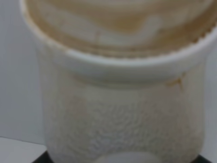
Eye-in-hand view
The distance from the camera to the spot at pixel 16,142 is 50.9 cm.
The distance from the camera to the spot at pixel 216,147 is 31.1 cm.
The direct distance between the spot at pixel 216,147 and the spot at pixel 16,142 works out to 44.0 cm.
